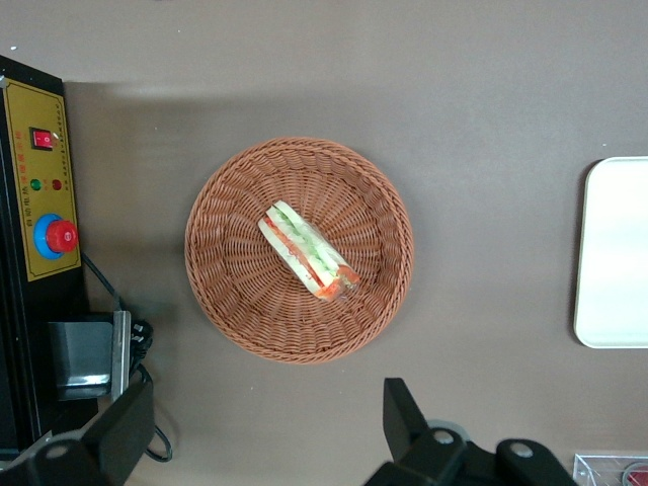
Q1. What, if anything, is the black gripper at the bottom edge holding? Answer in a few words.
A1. Nothing

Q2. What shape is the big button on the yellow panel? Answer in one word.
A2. Round

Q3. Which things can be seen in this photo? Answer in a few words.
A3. Wicker basket, sandwich, white tray, control box, black cable, gripper

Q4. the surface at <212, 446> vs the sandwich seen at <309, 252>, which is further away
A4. surface at <212, 446>

